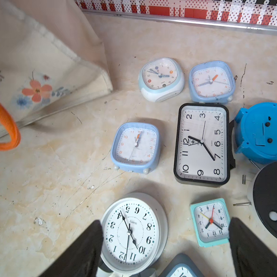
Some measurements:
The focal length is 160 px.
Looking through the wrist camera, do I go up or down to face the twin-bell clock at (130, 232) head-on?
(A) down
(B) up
(A)
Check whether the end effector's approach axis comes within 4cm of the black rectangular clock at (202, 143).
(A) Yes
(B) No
(B)
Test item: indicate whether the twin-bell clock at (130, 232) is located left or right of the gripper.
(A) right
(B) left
(B)
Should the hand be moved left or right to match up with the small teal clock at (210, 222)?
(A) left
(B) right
(B)
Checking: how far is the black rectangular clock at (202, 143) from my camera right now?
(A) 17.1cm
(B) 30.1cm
(B)
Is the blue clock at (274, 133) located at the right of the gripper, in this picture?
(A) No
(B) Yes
(B)
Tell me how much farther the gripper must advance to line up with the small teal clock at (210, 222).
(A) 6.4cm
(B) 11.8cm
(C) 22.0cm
(B)
